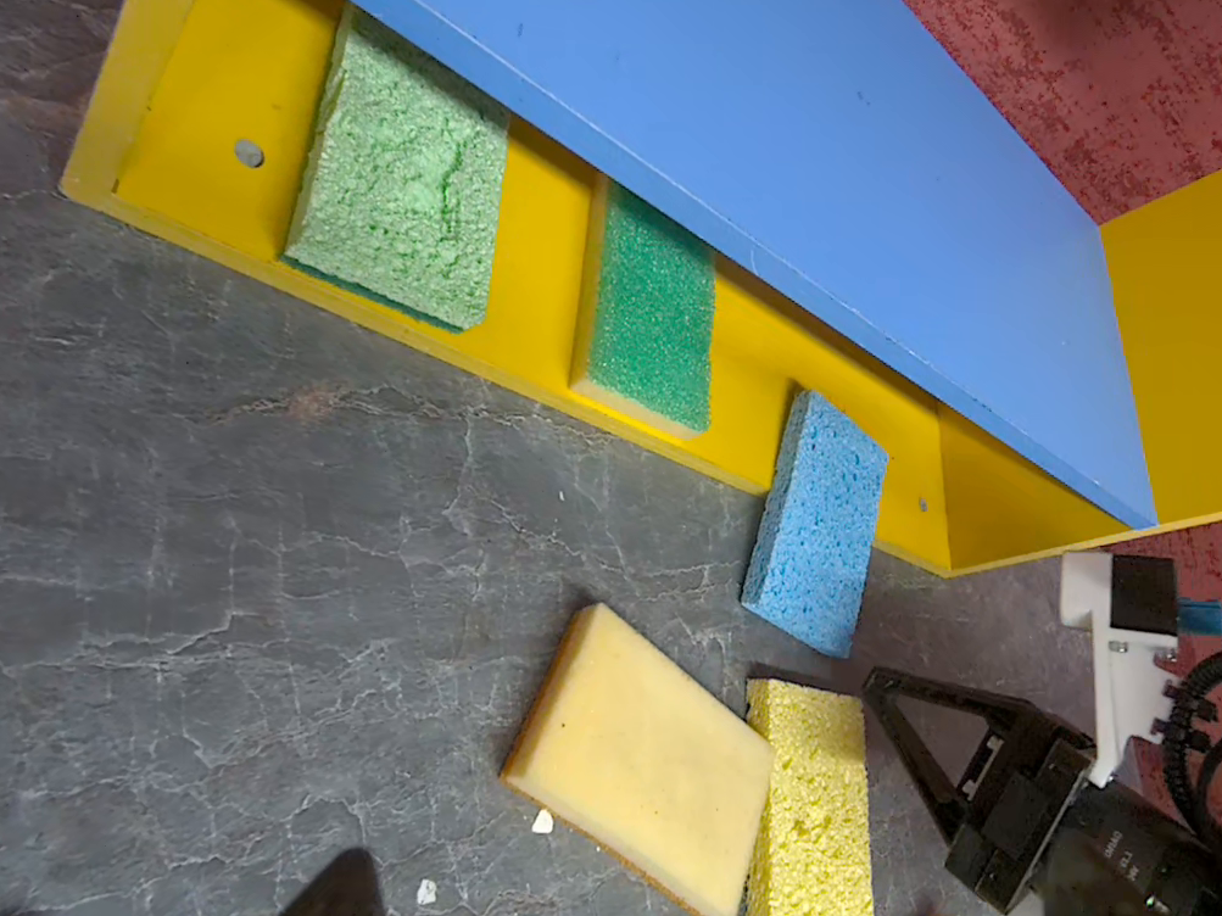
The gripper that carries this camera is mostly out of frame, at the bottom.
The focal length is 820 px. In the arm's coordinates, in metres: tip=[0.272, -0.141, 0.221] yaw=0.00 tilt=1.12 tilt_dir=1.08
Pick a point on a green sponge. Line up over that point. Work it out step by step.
Green sponge: pixel (402, 183)
Going straight down, the gripper lands at: (173, 871)
Gap right in the image ≈ 0.013 m
Gap up in the image ≈ 0.215 m
Image right, in the arm's axes = (cos(yaw), sin(yaw)) = (cos(0.00), sin(0.00)) = (1.000, 0.000)
Image up, in the arm's axes = (-sin(yaw), cos(yaw)) = (0.000, 1.000)
Move = gap right × image right + gap up × image up = 0.013 × (1.000, 0.000) + 0.215 × (0.000, 1.000) = (0.013, 0.215) m
Goal = tip + move = (0.272, -0.141) + (0.013, 0.215) = (0.285, 0.074) m
Length of the move = √(0.013² + 0.215²) = 0.215 m
Lined up already (within 0.02 m)? 0.215 ≥ 0.02, so no
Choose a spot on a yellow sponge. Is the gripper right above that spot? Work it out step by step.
Yellow sponge: pixel (809, 883)
Going straight down, the gripper lands at: (173, 871)
Gap right in the image ≈ 0.260 m
Gap up in the image ≈ -0.010 m
Image right, in the arm's axes = (cos(yaw), sin(yaw)) = (cos(0.00), sin(0.00)) = (1.000, 0.000)
Image up, in the arm's axes = (-sin(yaw), cos(yaw)) = (0.000, 1.000)
Move = gap right × image right + gap up × image up = 0.260 × (1.000, 0.000) + (-0.010) × (0.000, 1.000) = (0.260, -0.010) m
Goal = tip + move = (0.272, -0.141) + (0.260, -0.010) = (0.532, -0.151) m
Length of the move = √(0.260² + (-0.010)²) = 0.260 m
Lined up (within 0.02 m)? 0.260 ≥ 0.02, so no
